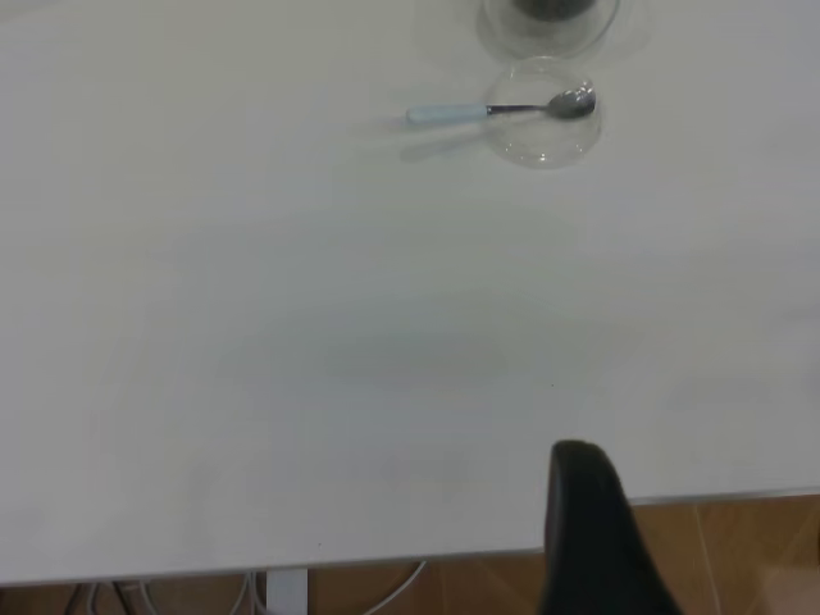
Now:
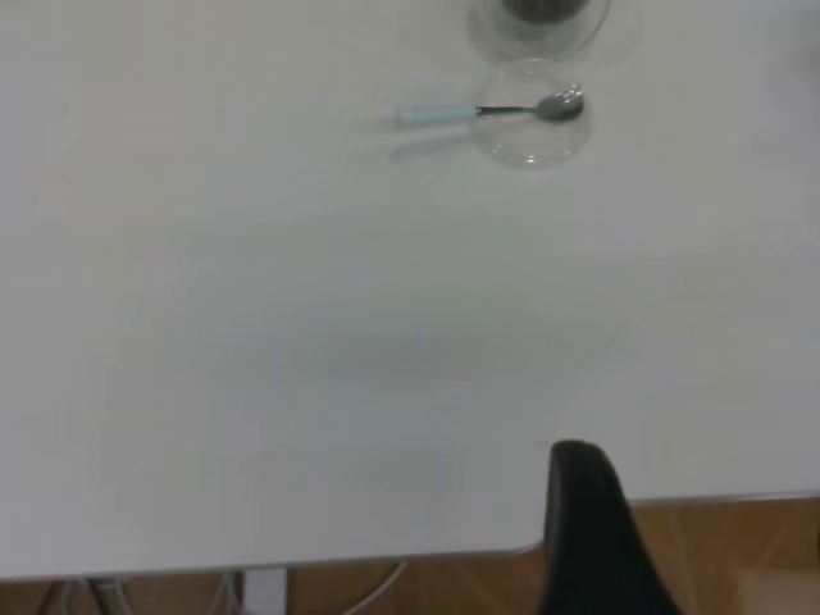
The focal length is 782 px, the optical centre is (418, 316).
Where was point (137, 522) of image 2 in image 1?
[156, 525]
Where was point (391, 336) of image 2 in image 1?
[404, 337]
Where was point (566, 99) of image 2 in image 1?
[577, 96]
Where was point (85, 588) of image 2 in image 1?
[109, 590]
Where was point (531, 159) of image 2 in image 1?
[542, 157]
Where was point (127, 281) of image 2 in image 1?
[143, 286]
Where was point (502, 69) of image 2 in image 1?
[512, 68]
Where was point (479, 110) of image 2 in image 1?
[490, 109]
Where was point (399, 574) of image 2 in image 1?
[419, 573]
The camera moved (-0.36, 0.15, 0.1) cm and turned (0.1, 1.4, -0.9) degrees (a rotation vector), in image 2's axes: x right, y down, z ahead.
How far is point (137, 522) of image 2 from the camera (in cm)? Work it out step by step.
Same point in image 1: (156, 525)
Lens distortion: small
Corrected for the turn = (156, 525) rotated by (-0.1, -1.4, 0.9) degrees = (131, 524)
Disparity in x = 131 - 137 = -6 px, too small to triangulate
Depth by eye ≈ 45.2 cm
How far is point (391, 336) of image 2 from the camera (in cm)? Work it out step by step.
Same point in image 1: (404, 337)
Lens distortion: small
Corrected for the turn = (404, 337) rotated by (-0.1, -1.4, 0.9) degrees = (385, 338)
Disparity in x = 385 - 391 = -6 px, too small to triangulate
Depth by eye ≈ 50.2 cm
